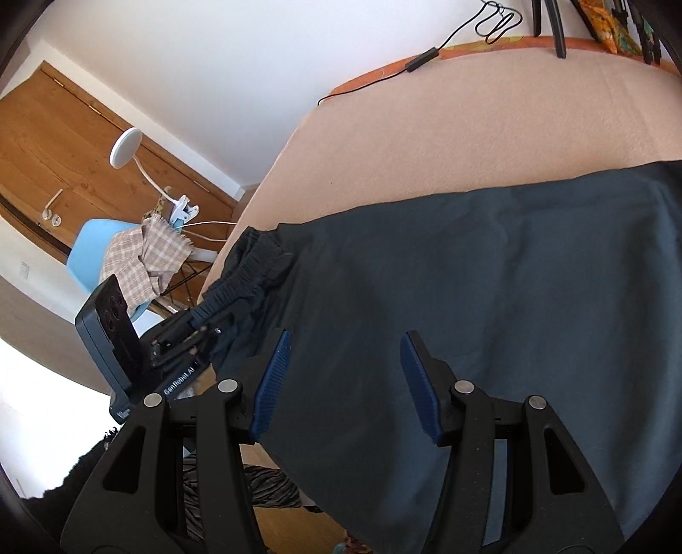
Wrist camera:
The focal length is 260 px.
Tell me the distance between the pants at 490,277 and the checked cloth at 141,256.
Around 0.779 meters
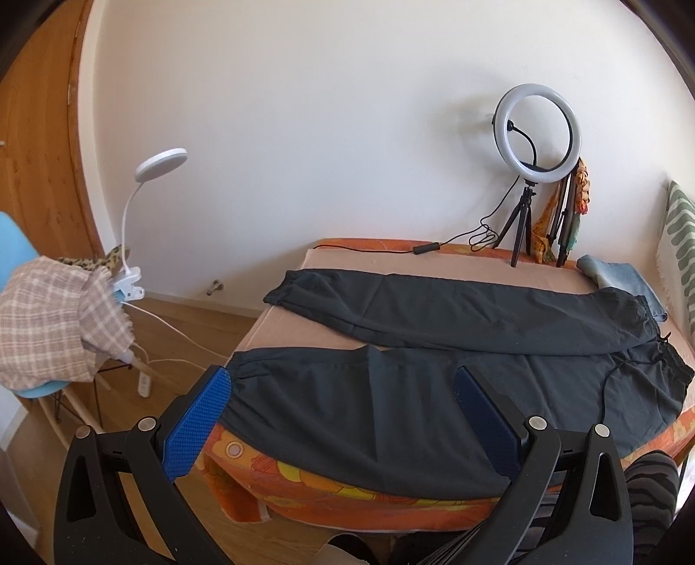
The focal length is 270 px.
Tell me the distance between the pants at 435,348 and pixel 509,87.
Around 0.670 meters
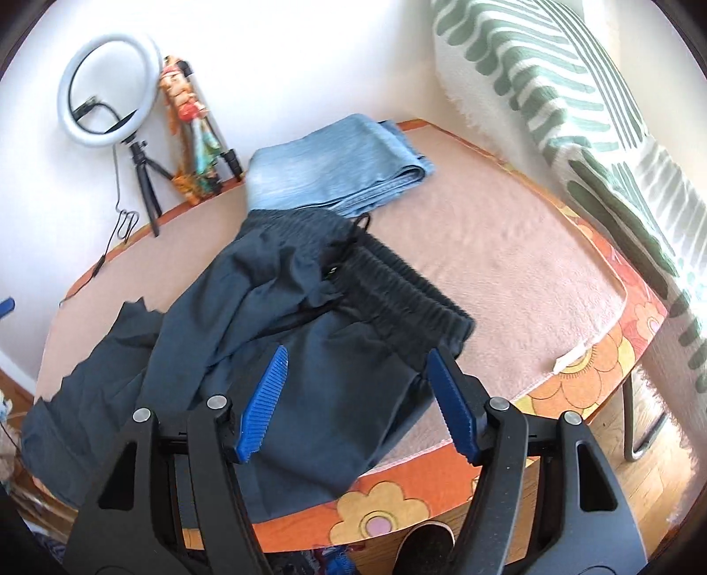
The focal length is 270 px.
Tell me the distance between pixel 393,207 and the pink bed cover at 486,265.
Around 0.144 meters
